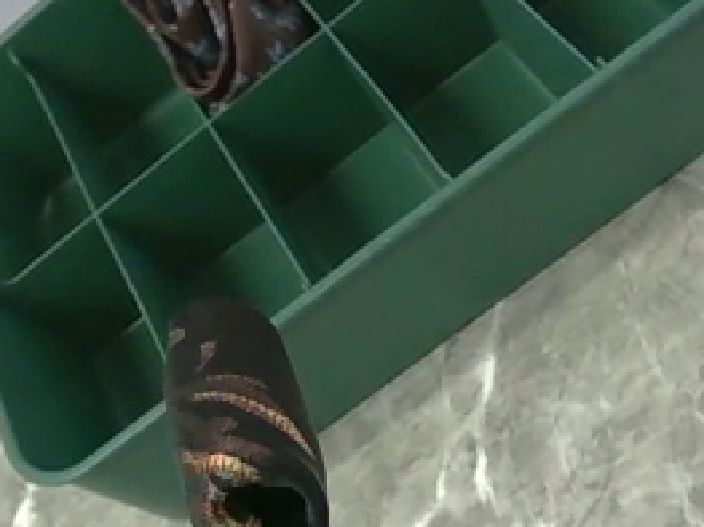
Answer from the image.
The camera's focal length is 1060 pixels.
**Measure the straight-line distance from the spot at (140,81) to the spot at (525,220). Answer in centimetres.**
24.0 centimetres

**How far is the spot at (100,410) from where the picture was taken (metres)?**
0.448 metres

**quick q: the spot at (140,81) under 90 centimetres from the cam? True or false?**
true

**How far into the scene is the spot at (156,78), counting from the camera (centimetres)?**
53.5 centimetres

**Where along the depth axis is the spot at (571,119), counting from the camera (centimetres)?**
34.2 centimetres

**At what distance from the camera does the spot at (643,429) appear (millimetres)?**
362 millimetres

